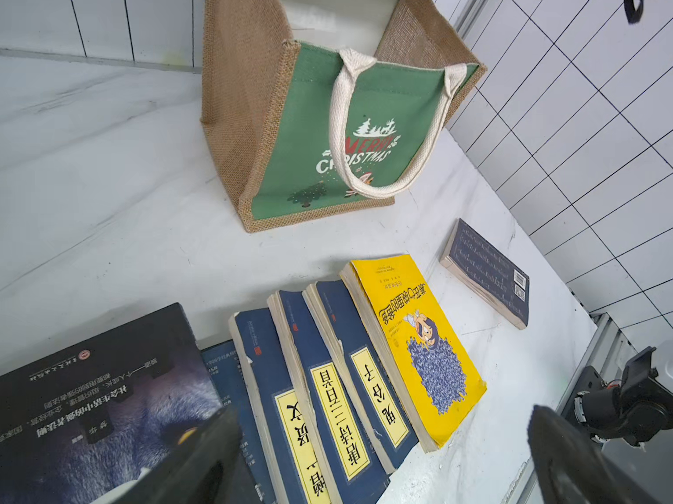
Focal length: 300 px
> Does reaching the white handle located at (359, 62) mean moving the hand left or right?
left
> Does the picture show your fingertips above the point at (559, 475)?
yes
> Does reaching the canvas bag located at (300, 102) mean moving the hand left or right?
left
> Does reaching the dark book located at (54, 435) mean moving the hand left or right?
left
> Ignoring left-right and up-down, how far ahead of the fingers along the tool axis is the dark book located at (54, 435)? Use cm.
5.8 cm
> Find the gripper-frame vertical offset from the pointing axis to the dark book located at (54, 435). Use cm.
down 9.5 cm
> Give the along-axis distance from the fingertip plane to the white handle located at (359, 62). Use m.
0.201 m
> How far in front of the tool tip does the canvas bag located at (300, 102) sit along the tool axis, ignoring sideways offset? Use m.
0.209 m
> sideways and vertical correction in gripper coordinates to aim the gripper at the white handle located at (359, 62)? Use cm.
left 1.4 cm; up 10.8 cm
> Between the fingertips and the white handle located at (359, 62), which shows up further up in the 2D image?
the white handle located at (359, 62)
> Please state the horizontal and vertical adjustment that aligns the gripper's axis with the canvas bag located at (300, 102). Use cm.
left 6.4 cm; up 8.2 cm
